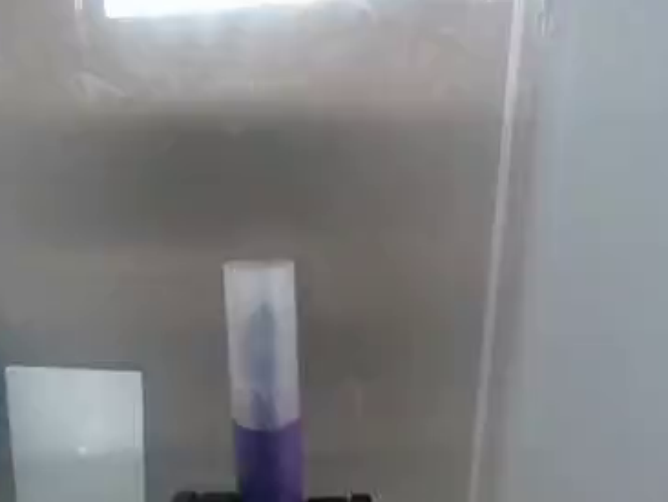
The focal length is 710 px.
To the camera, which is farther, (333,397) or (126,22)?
(333,397)

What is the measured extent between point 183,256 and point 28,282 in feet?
0.130

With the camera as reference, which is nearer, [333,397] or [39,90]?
[39,90]

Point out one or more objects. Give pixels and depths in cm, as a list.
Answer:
- purple marker (265, 466): 13.1 cm

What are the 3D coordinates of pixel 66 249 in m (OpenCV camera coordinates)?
(-0.066, 0.000, 0.173)

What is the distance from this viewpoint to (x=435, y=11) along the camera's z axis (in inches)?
6.55

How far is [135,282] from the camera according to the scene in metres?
0.176

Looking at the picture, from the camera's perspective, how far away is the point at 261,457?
0.131 meters

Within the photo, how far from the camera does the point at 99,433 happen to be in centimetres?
18.4

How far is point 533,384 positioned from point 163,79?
0.400 feet

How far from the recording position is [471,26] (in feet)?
0.550

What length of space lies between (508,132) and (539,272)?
1.44 inches

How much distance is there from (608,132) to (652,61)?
19 mm

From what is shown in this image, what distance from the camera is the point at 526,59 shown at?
0.557ft

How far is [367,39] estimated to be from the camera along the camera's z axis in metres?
0.167

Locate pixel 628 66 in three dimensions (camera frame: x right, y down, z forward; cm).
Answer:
(6.9, -4.3, 17.2)

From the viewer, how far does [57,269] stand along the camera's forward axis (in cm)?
17.4
